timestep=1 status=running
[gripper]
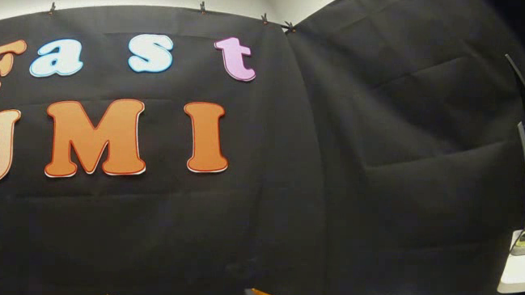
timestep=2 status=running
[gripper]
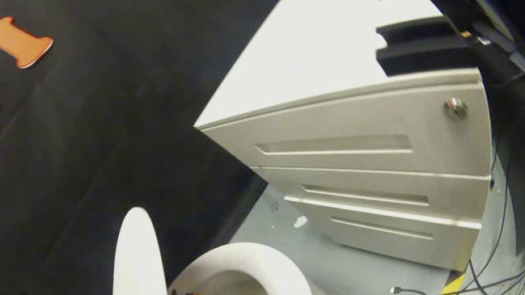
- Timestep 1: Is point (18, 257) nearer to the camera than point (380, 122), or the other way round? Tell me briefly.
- It's point (18, 257).
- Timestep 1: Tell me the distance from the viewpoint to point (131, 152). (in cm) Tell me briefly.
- Maybe 93.6cm.
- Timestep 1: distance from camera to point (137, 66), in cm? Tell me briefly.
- I'd estimate 105.7cm.
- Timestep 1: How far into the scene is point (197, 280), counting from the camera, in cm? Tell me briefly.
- Looks like 92.5cm.
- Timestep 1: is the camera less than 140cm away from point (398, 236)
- Yes
